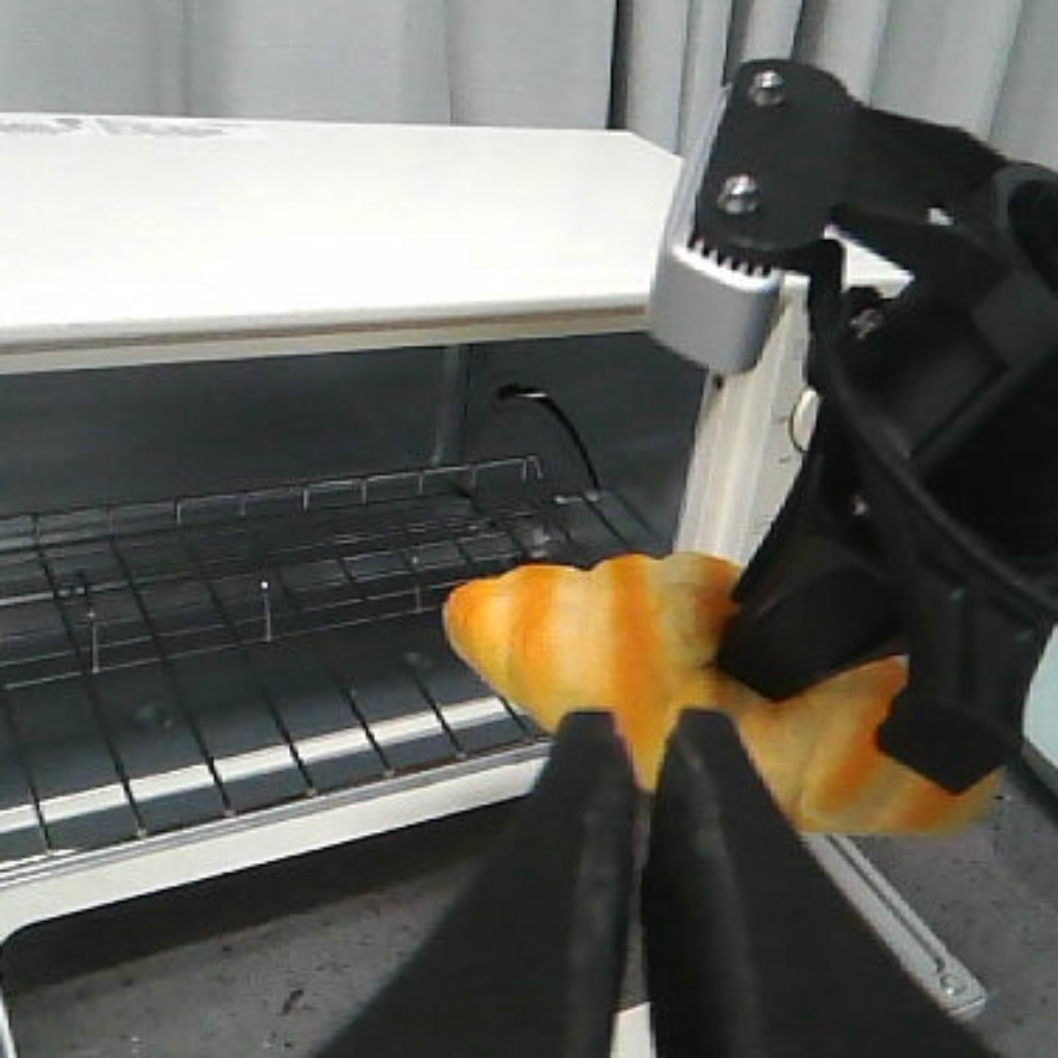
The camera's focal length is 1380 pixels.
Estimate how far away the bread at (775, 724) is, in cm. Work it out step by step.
Physical size ≈ 13.3 cm
Edges: (509, 574), (954, 826)
Size in pixels = sqrt((954 - 509)^2 + (826 - 574)^2) = 511 px
Depth = focal length * physical size / size in pixels = 1380 * 13.3 / 511 = 35.9 cm
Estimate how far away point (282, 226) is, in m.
0.43
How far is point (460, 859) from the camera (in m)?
0.47
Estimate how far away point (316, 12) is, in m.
0.64
